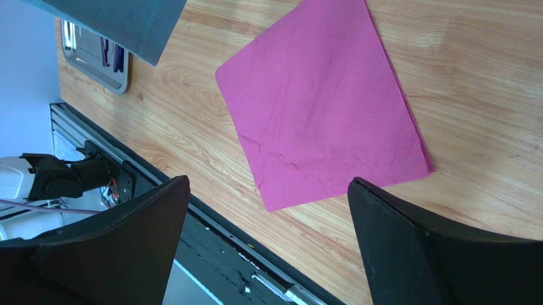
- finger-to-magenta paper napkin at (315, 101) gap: 17cm
